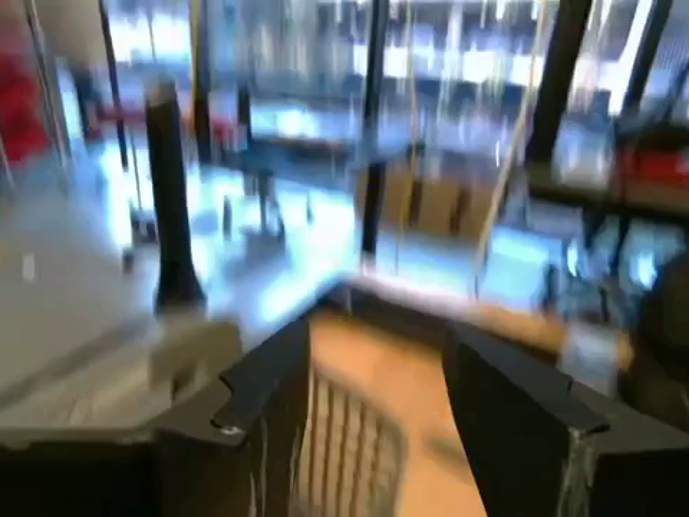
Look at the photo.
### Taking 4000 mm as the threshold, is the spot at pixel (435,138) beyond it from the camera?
no

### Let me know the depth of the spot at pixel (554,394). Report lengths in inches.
2.7 in

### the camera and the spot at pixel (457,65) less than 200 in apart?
yes

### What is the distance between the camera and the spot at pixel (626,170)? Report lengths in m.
0.749 m

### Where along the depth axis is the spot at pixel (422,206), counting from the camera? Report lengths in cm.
302.8 cm

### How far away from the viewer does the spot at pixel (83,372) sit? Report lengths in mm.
1703 mm

